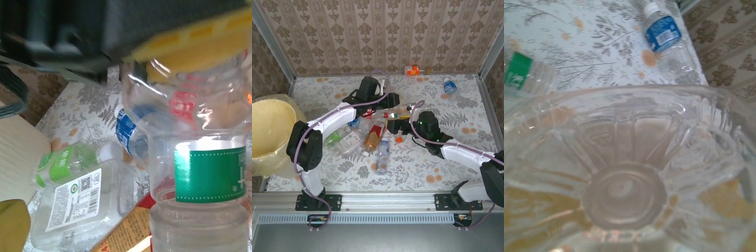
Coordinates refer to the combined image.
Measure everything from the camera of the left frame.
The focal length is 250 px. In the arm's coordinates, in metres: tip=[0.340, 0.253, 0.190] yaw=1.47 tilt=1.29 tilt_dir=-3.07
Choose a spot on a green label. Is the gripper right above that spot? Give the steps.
Green label: at (209, 172)
Spot straight below the gripper: (162, 216)
Offset right in the image ≈ 0.023 m
Offset up in the image ≈ 0.009 m
Image right, in the arm's axes = (cos(yaw), sin(yaw)) = (cos(1.47), sin(1.47)) = (0.101, 0.995)
Image up, in the arm's axes = (-sin(yaw), cos(yaw)) = (-0.995, 0.101)
Move = offset right × image right + offset up × image up = 0.023 × (0.101, 0.995) + 0.009 × (-0.995, 0.101) = (-0.007, 0.024) m
New position = tip + move = (0.340, 0.253) + (-0.007, 0.024) = (0.333, 0.277) m
Distance to move = √((-0.007)² + 0.024²) = 0.025 m
Lined up (within 0.02 m)? 0.025 ≥ 0.02, so no
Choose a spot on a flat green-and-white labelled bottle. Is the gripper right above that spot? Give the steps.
Flat green-and-white labelled bottle: at (70, 197)
Spot straight below the gripper: (162, 216)
Offset right in the image ≈ -0.196 m
Offset up in the image ≈ 0.115 m
Image right, in the arm's axes = (cos(yaw), sin(yaw)) = (cos(1.47), sin(1.47)) = (0.101, 0.995)
Image up, in the arm's axes = (-sin(yaw), cos(yaw)) = (-0.995, 0.101)
Move = offset right × image right + offset up × image up = -0.196 × (0.101, 0.995) + 0.115 × (-0.995, 0.101) = (-0.134, -0.183) m
New position = tip + move = (0.340, 0.253) + (-0.134, -0.183) = (0.206, 0.070) m
Distance to move = √((-0.134)² + (-0.183)²) = 0.227 m
Lined up (within 0.02 m)? 0.227 ≥ 0.02, so no
